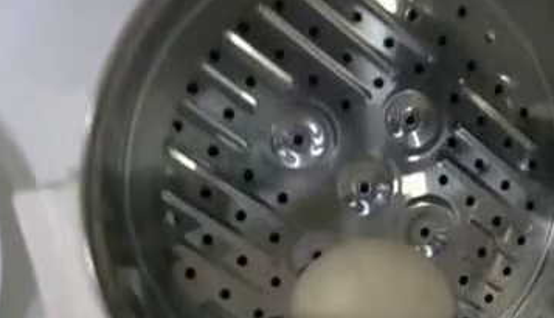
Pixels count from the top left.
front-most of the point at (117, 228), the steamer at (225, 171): The point at (117, 228)
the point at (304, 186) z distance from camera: 12.1 inches
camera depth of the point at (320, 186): 12.1 inches
